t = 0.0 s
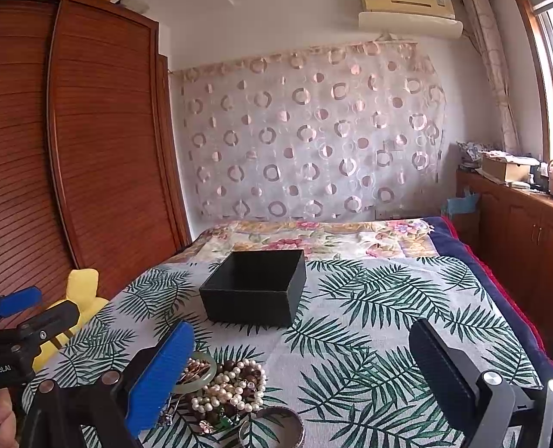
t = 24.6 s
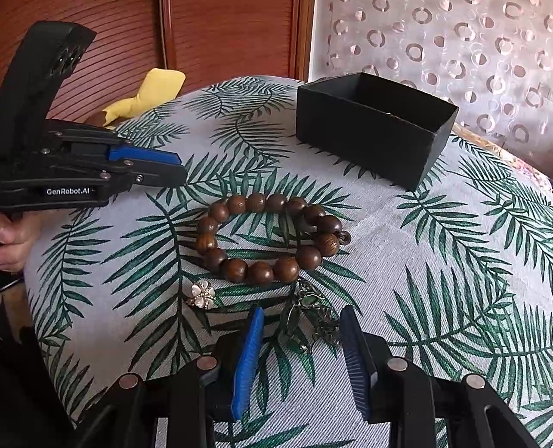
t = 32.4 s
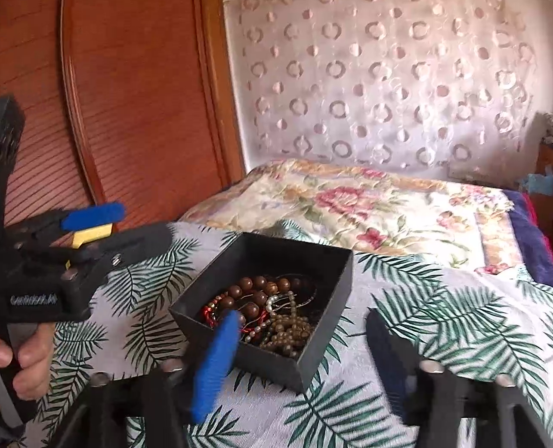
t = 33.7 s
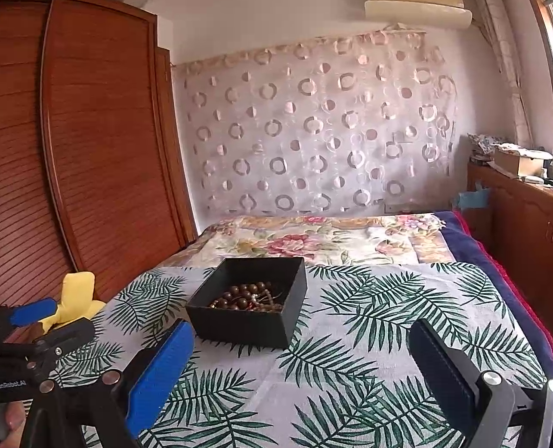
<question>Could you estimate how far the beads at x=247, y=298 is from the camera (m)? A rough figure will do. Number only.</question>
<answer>0.3</answer>
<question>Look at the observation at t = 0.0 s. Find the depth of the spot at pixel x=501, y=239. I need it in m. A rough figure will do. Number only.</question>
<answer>1.2</answer>
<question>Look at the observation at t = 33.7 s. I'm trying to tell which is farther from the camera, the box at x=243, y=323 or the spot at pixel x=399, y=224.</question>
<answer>spot at pixel x=399, y=224</answer>
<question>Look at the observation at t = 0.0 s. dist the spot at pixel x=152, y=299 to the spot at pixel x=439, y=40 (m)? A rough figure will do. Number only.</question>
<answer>2.6</answer>
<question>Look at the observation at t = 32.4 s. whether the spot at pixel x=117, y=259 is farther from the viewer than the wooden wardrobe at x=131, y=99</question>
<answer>no</answer>
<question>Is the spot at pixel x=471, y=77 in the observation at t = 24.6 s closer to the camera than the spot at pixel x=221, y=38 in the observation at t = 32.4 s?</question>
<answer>yes</answer>
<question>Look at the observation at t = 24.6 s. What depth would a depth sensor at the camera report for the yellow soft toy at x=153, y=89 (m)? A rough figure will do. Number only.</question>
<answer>0.5</answer>
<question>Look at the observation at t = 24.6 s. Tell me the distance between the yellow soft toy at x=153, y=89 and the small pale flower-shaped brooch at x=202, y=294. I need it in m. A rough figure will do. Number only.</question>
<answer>0.6</answer>
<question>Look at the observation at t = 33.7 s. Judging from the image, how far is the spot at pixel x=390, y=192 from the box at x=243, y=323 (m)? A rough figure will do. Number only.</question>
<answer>2.0</answer>
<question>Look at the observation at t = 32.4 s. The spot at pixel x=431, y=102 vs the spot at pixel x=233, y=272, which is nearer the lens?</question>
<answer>spot at pixel x=233, y=272</answer>
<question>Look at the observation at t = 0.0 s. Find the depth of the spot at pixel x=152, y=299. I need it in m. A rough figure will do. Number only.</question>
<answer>0.5</answer>
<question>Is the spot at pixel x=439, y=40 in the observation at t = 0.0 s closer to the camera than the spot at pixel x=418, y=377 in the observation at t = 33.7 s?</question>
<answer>no</answer>
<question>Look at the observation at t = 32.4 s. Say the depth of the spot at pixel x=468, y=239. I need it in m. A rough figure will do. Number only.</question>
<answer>0.7</answer>
